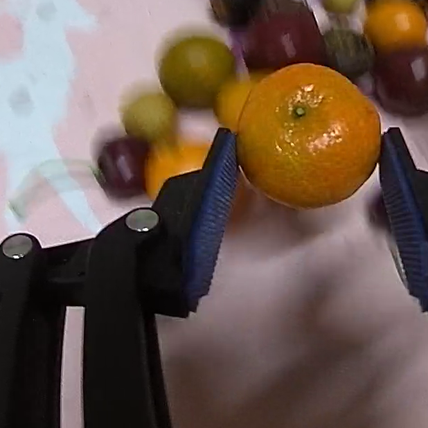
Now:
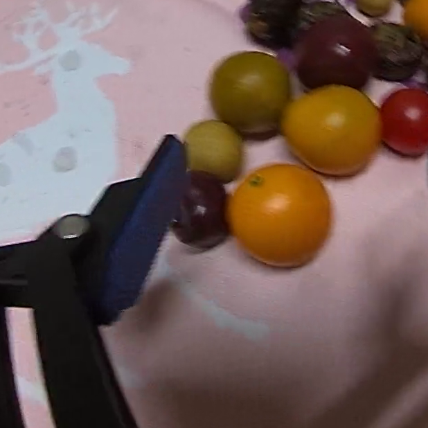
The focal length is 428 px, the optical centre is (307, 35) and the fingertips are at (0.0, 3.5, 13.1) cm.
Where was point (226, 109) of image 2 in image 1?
[169, 80]
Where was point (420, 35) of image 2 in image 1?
[374, 45]
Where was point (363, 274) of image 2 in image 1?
[282, 262]
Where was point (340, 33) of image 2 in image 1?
[292, 31]
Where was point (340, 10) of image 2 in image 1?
[302, 5]
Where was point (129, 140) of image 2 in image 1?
[80, 91]
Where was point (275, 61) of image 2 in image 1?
[224, 45]
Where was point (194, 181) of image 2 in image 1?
[125, 140]
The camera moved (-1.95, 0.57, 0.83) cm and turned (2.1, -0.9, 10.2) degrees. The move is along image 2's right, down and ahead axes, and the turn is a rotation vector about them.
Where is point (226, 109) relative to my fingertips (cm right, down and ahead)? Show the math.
Same point in image 1: (169, 80)
Lens distortion: too large to triangulate
Estimated depth ≈ 17.4 cm
Right of the camera = (x − centre x) × depth ÷ focal length = (226 − 307) × 17.4 ÷ 428 = -3.3 cm
Down from the camera = (y − centre y) × depth ÷ focal length = (109 − 35) × 17.4 ÷ 428 = 3.0 cm
From the fingertips = (right, down, depth) − fingertips = (-3.3, 3.0, 17.4) − (0.0, 3.5, 13.1) = (-3.3, -0.5, 4.3) cm
Would closing now pinch that exact spot? no
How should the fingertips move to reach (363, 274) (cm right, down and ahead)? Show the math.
Same point in image 1: (282, 262)
Lens distortion: too large to triangulate
Estimated depth ≈ 14.4 cm
Right of the camera ≈ 2.2 cm
Down from the camera ≈ 9.1 cm
From the fingertips = (right, down, depth) − fingertips = (2.2, 9.1, 14.4) − (0.0, 3.5, 13.1) = (2.2, 5.6, 1.3) cm
Would closing now pinch that exact spot? no
